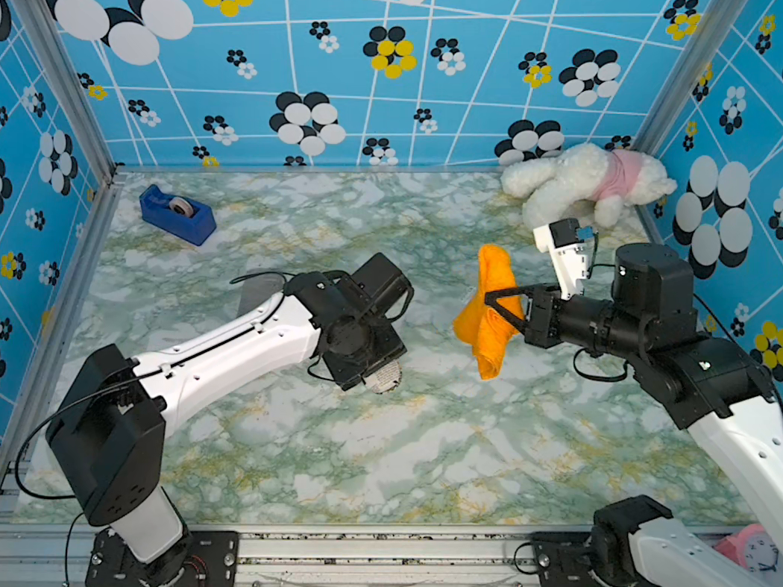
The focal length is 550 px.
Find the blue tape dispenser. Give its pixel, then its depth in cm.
(193, 222), 107.2 cm
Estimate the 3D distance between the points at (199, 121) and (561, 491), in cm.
94.9
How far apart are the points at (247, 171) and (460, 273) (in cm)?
50.9
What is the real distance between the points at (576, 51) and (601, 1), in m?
0.108
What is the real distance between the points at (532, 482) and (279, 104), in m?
0.820
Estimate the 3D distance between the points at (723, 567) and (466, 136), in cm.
84.5
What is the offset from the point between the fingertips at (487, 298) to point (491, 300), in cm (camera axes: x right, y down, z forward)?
0.2, 0.1, -1.2
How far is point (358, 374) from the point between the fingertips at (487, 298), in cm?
19.4
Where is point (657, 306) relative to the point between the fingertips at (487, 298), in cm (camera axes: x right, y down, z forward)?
11.5, -1.9, -17.8
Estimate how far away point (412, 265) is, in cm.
107.1
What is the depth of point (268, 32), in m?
1.018
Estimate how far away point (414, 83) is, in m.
1.115
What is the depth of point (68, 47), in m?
1.031
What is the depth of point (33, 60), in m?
0.988
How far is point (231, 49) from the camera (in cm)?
104.8
